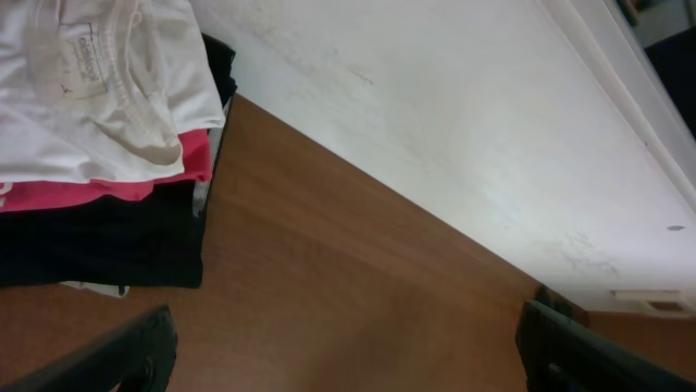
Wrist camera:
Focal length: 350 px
left/right distance from the fingertips to the white cloth seen at <107, 85>
In centimeters, please.
Answer: 19.8 centimeters to the left.
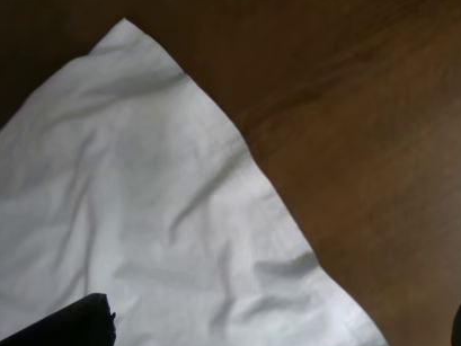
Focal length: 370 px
left/right distance from the fingertips to the white cloth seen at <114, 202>
In centimeters, please.
Answer: 15.5 centimeters to the left.
